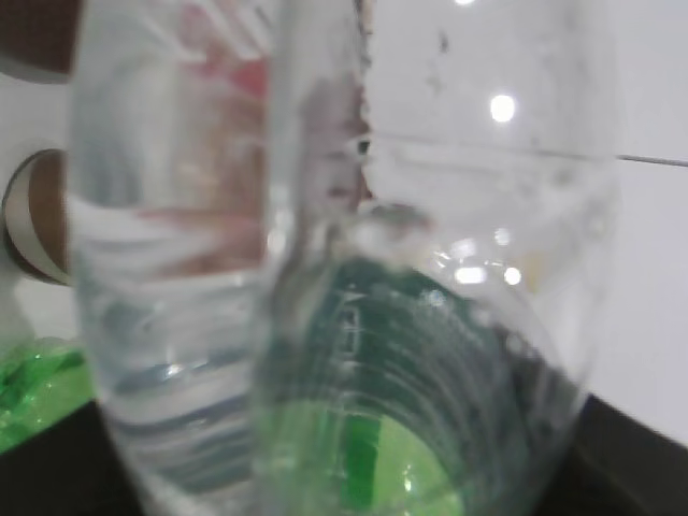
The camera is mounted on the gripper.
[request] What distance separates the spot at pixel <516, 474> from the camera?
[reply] 7.8 centimeters
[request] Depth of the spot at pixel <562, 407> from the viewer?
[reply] 7.9 centimeters
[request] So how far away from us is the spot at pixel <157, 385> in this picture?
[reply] 8.5 centimeters
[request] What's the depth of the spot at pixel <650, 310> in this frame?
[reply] 43.0 centimeters
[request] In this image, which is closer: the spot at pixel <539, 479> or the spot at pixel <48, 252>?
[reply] The spot at pixel <539, 479>
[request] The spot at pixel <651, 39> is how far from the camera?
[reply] 44.4 centimeters
